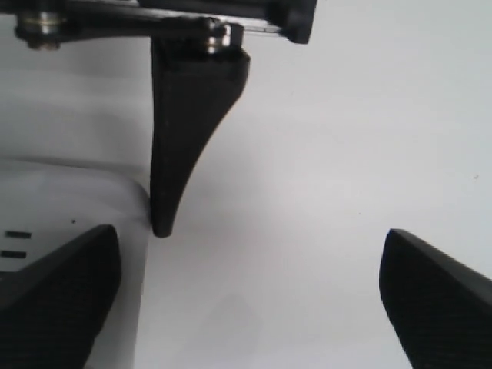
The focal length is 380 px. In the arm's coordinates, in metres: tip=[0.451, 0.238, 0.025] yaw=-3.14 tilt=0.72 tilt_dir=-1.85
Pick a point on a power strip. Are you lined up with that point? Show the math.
Power strip: at (70, 208)
Spot straight below the gripper: (218, 281)
Offset right in the image ≈ -0.059 m
Offset up in the image ≈ 0.022 m
Image right, in the arm's axes = (cos(yaw), sin(yaw)) = (cos(-3.14), sin(-3.14)) = (-1.000, -0.002)
Image up, in the arm's axes = (-sin(yaw), cos(yaw)) = (0.002, -1.000)
Move = offset right × image right + offset up × image up = -0.059 × (-1.000, -0.002) + 0.022 × (0.002, -1.000) = (0.059, -0.022) m
Target = tip + move = (0.451, 0.238) + (0.059, -0.022) = (0.510, 0.216) m
Distance to move = √(0.059² + (-0.022)²) = 0.063 m
Lined up (within 0.02 m)? 0.063 ≥ 0.02, so no
